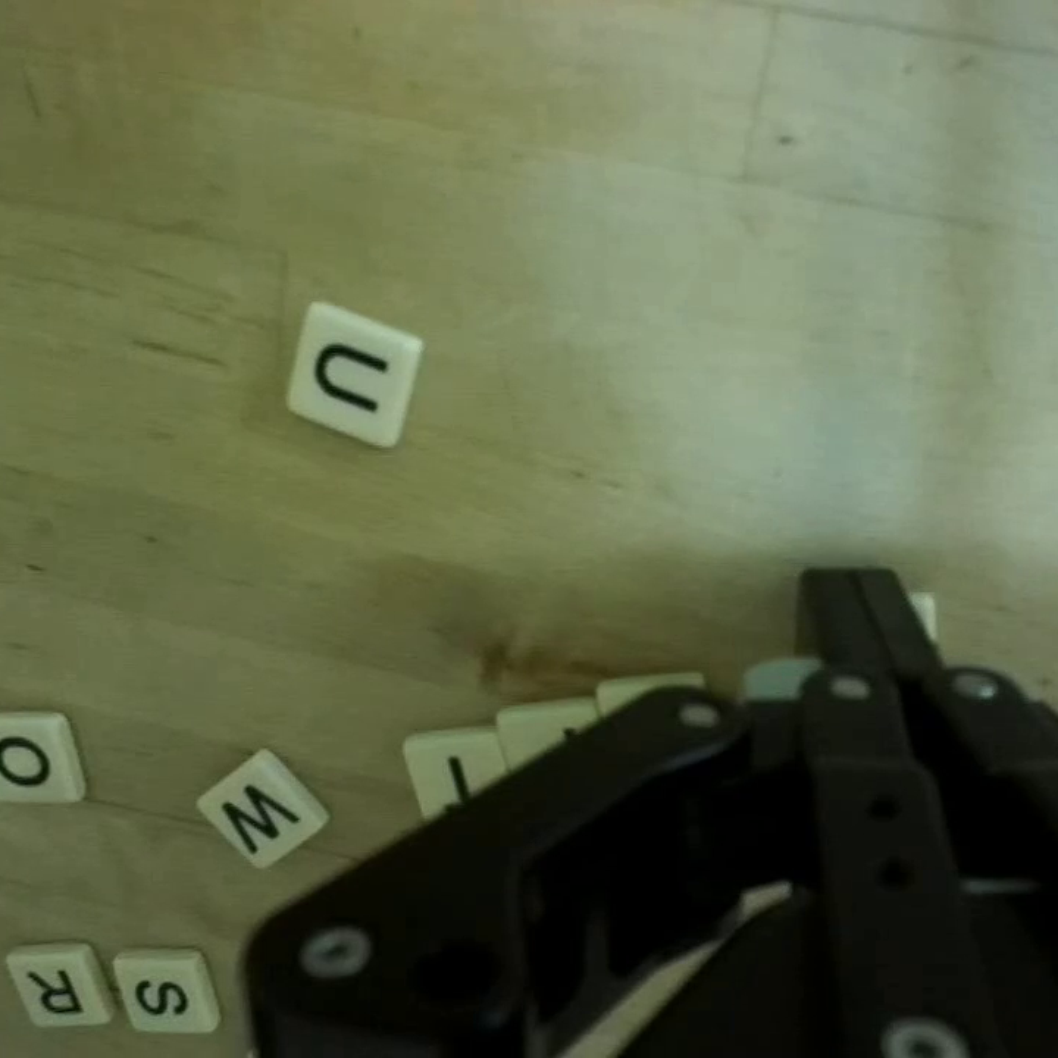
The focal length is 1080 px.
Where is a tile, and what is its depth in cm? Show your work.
Position in the image: (259, 805)
Opposite edges: (229, 774), (297, 846)
Apparent span = sqrt((297 - 229)^2 + (846 - 774)^2) = 99 px
True span ≈ 1.9 cm
Depth = focal length * true span / apparent span = 1080 * 1.9 / 99 = 20.7 cm
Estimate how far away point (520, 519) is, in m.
0.180
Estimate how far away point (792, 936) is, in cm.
8.9
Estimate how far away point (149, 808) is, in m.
0.213
